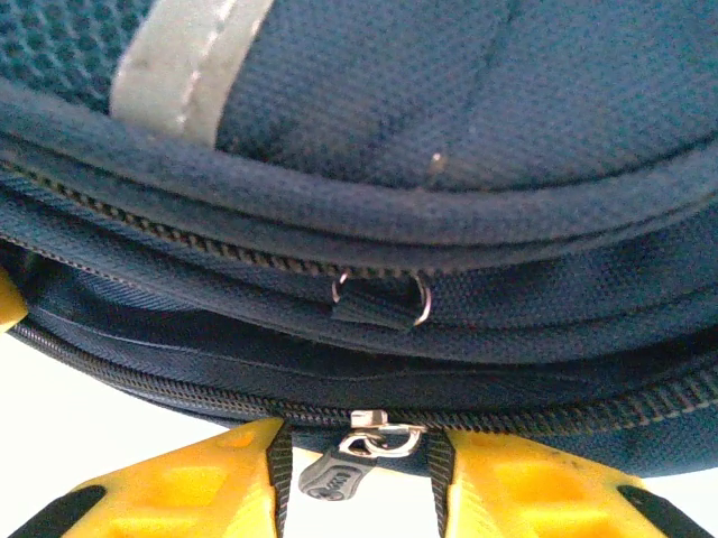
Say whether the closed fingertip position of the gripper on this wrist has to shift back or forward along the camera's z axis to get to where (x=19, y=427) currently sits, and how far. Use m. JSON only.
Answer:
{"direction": "forward", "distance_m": 0.033}

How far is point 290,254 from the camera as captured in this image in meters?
0.066

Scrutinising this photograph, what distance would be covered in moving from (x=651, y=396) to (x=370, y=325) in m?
0.046

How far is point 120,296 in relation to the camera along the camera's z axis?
95 millimetres

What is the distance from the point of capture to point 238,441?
0.259 feet

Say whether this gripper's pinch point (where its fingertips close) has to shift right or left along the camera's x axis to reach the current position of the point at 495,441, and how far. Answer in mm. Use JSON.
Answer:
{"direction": "right", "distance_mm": 23}

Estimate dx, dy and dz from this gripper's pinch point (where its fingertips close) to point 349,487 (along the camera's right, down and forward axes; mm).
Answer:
(-3, 16, 12)

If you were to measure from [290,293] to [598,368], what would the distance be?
0.054 m

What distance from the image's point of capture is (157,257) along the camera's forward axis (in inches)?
2.96

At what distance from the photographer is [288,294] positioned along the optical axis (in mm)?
77

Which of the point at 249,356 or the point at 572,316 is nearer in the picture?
the point at 572,316

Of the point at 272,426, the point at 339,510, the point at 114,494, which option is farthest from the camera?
the point at 339,510

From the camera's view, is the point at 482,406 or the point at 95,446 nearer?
the point at 482,406

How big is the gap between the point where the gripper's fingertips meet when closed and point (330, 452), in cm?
1.1

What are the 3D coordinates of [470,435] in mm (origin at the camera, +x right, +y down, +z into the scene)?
(20, 29, 80)

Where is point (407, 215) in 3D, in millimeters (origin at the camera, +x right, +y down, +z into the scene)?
(6, -7, 57)

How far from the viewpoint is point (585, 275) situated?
2.63 inches

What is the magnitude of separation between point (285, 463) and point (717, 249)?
8.4 centimetres

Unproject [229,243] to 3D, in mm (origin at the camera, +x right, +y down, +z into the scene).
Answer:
(-20, -5, 67)

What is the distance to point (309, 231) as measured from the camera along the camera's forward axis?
0.063 meters

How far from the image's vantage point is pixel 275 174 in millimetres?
58

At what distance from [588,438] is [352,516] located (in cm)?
6.9

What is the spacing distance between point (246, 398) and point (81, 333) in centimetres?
4.2

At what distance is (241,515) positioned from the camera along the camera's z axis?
6.4 centimetres

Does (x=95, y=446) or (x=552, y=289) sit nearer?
(x=552, y=289)

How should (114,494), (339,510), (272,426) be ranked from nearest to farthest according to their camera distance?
(114,494)
(272,426)
(339,510)

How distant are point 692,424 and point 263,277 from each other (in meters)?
0.078
